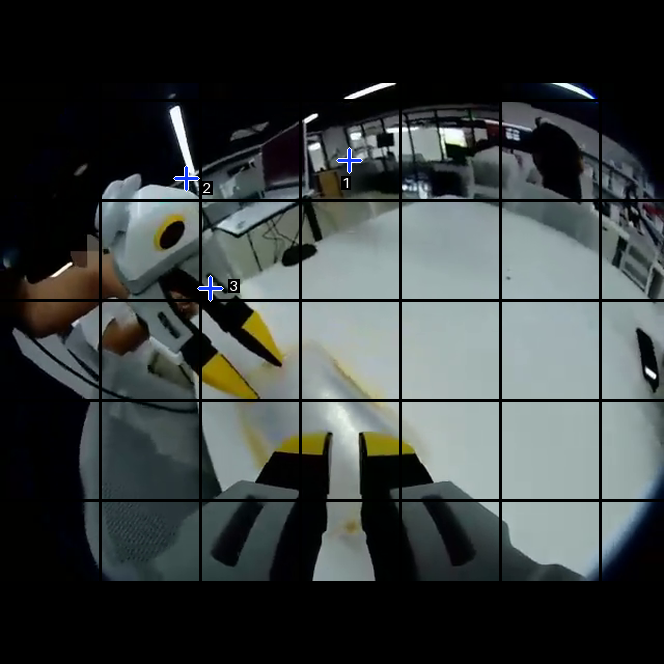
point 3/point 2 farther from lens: Point 2.
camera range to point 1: 4.074 m.
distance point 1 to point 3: 5.759 m.
